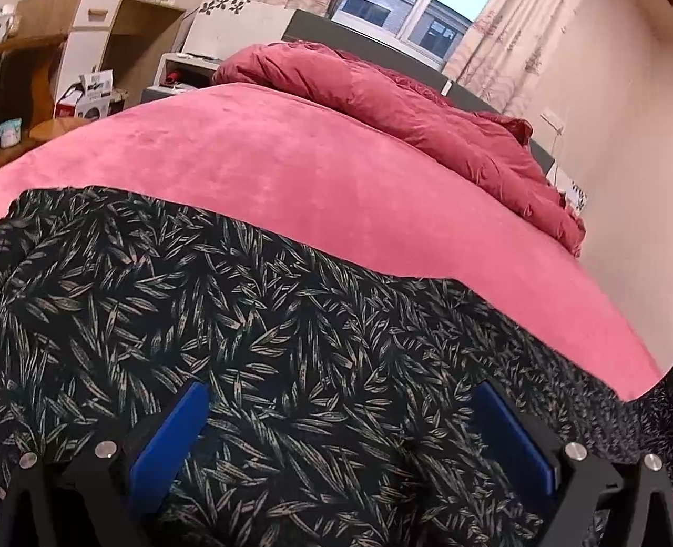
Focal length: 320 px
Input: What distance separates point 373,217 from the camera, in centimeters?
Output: 33.8
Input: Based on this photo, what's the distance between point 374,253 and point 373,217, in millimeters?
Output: 78
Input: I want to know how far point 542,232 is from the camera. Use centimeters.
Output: 127.6
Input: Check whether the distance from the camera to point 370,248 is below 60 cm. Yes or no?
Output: yes
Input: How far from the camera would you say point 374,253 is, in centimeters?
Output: 27.2
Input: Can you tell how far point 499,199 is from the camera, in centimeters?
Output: 121.0
